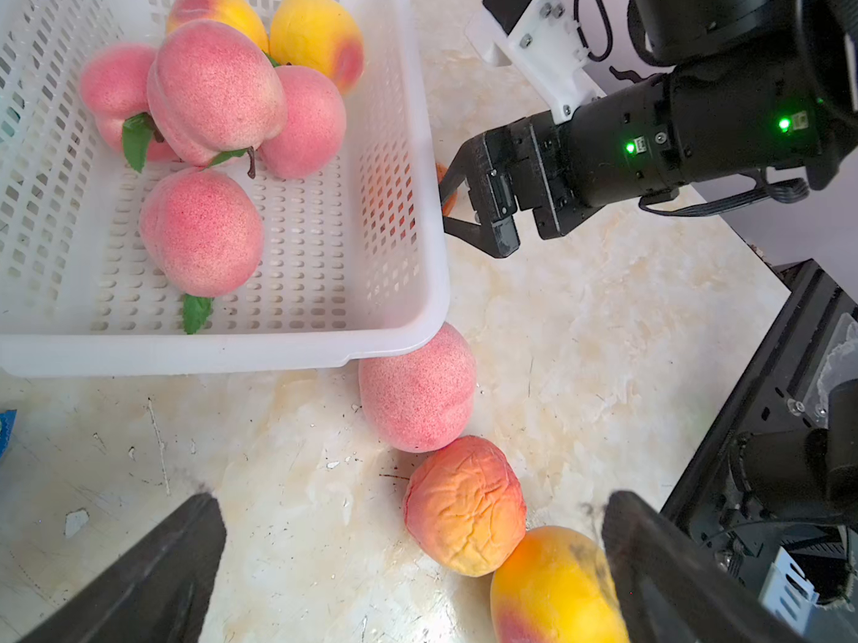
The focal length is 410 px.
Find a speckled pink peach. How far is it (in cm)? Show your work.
Location: (413, 387)
Endpoints: (368, 419), (475, 371)
Apparent size = √((475 - 368)² + (419 - 371)²) = 117 px
True size ≈ 7.2 cm
Depth = focal length × true size / apparent size = 410 × 7.2 / 117 = 25.2 cm
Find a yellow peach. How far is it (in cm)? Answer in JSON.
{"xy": [315, 38], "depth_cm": 33.0}
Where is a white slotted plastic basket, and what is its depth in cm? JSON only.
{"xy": [1, 270], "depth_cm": 22.1}
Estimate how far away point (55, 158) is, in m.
0.266
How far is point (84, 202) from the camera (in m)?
0.287
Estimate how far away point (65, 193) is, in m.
0.272
